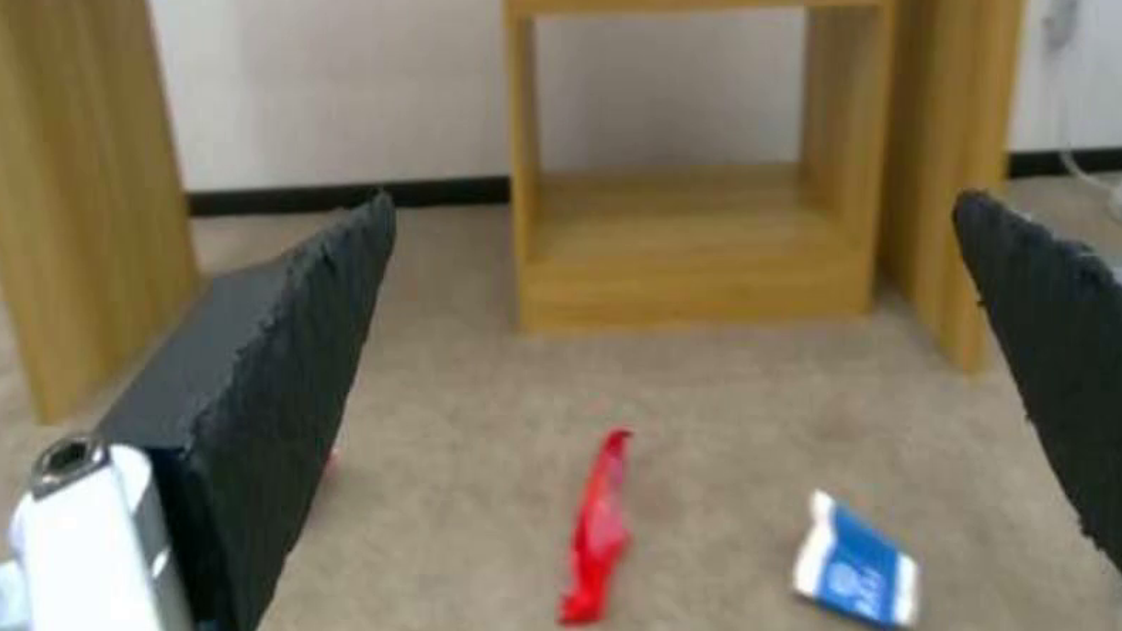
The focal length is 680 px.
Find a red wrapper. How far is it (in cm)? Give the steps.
Location: (594, 527)
Edges: (575, 523), (629, 535)
Size in pixels = √((629 - 575)² + (535 - 523)²) = 55 px
Real size ≈ 6.1 cm
Distance from the camera = focal length · real size / size in pixels = 680 · 6.1 / 55 = 75.4 cm
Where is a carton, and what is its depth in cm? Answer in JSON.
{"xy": [855, 577], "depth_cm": 66.9}
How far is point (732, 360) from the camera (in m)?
1.032
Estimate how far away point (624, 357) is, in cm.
104.0
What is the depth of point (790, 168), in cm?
141.5
